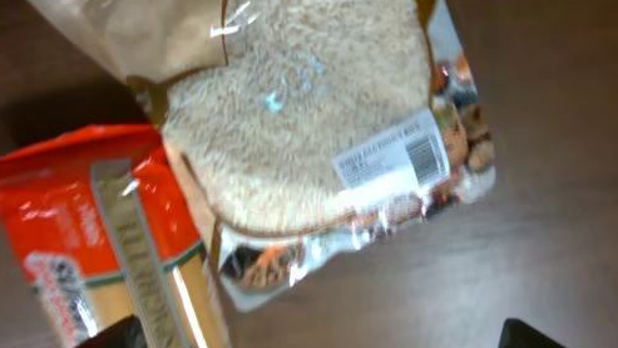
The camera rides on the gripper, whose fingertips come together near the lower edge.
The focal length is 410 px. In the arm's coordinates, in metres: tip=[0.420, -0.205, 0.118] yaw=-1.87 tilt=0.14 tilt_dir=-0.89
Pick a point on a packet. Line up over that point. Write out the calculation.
Packet: pixel (85, 197)
Spot straight below the gripper: (308, 203)
Error right in the picture ~ -0.097 m
Error up in the picture ~ 0.005 m
Picture right, in the arm's axes = (cos(yaw), sin(yaw)) = (cos(-1.87), sin(-1.87)) = (-0.295, -0.956)
Picture up, in the arm's axes = (-sin(yaw), cos(yaw)) = (0.956, -0.295)
Move = error right * picture right + error up * picture up = -0.097 * (-0.295, -0.956) + 0.005 * (0.956, -0.295) = (0.033, 0.091) m
Target = tip + move = (0.420, -0.205) + (0.033, 0.091) = (0.453, -0.114) m
Distance to move = sqrt(0.033**2 + 0.091**2) = 0.097 m
Lined up to begin with (within 0.02 m)? 0.097 >= 0.02, so no
